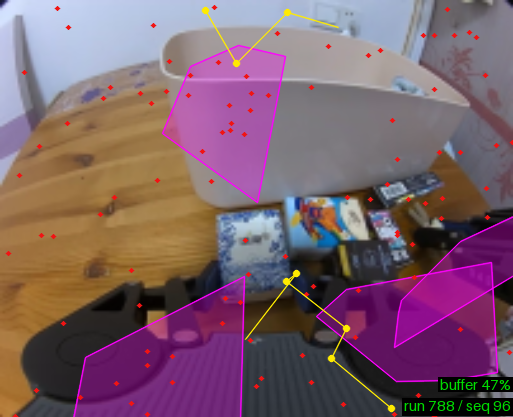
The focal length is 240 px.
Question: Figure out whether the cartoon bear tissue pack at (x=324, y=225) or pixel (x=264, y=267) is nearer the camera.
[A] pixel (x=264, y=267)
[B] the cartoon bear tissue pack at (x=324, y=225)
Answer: [A]

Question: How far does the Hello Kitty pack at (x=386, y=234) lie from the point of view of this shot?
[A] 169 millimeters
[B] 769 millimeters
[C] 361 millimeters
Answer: [A]

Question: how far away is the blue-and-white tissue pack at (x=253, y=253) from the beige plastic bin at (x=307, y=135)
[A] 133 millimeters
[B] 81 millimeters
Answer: [B]

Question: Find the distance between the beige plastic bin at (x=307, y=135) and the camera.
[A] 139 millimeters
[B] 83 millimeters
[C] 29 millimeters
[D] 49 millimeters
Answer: [A]

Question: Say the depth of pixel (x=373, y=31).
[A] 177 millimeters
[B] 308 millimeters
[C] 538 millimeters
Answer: [C]

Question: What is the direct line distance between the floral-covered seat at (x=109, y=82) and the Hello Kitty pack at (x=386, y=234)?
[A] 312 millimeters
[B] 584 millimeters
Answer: [B]

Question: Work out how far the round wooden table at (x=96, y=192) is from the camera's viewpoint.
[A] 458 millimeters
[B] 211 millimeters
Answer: [B]

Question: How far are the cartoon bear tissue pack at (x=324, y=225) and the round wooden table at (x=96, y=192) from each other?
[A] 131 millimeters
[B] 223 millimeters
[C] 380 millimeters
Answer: [B]

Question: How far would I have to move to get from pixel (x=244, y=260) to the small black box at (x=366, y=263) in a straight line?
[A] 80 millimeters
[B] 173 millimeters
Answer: [A]

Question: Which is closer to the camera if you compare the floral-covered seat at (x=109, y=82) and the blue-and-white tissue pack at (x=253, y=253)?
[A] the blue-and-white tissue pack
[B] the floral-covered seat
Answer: [A]

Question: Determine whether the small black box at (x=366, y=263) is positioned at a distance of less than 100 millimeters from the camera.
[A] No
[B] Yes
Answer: [A]

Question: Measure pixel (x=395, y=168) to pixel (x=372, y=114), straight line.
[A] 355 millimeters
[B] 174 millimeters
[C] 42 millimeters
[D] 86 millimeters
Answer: [D]

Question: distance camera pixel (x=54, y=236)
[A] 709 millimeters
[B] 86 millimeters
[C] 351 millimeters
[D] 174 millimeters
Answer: [D]

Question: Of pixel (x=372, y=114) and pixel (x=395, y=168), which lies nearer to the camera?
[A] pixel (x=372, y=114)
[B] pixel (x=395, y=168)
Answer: [A]

